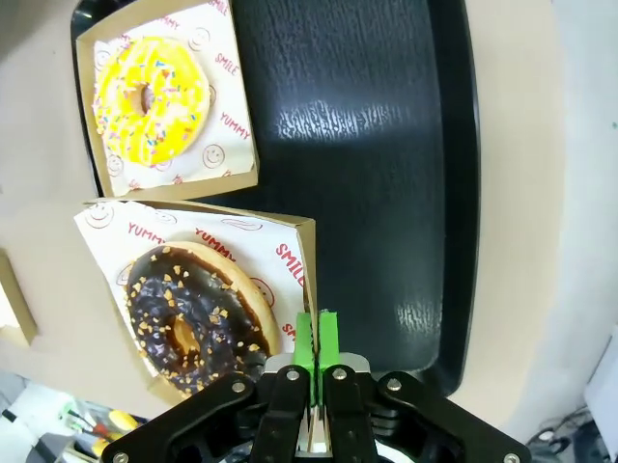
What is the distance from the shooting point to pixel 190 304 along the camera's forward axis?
14.4cm

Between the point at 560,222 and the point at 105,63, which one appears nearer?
the point at 105,63

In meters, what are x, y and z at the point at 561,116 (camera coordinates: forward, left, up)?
(0.198, -0.184, 0.090)

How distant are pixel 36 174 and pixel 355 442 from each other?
394mm

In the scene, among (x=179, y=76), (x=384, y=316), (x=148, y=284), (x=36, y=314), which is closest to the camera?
(x=148, y=284)

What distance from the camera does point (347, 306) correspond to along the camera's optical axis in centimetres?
28.0

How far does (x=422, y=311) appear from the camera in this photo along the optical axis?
27.1 centimetres

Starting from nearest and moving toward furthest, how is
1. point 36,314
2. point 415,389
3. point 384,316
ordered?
point 415,389, point 384,316, point 36,314

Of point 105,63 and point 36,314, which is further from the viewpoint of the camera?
point 36,314

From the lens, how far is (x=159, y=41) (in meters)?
0.192

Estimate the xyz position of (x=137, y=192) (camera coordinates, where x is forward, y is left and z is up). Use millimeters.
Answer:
(251, 136, 37)

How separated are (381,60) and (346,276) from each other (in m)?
0.160

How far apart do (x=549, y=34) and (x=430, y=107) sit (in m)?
0.115

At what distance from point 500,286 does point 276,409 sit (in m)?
0.237

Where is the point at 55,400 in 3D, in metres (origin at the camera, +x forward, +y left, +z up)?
(0.650, 0.644, -0.408)

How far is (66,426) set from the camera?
2.159ft

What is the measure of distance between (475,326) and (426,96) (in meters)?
0.193

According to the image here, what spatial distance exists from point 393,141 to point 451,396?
255 mm

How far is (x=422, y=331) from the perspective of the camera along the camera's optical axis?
0.913 feet

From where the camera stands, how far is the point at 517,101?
20.2 centimetres

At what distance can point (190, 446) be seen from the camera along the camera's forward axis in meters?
0.081

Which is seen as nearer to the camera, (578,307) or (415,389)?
(415,389)

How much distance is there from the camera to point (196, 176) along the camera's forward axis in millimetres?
242
